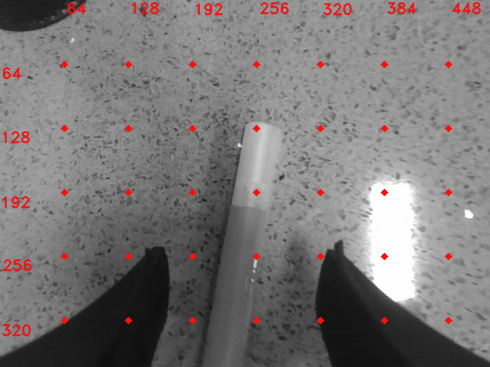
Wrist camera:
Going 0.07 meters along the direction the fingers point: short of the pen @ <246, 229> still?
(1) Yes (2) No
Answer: 2
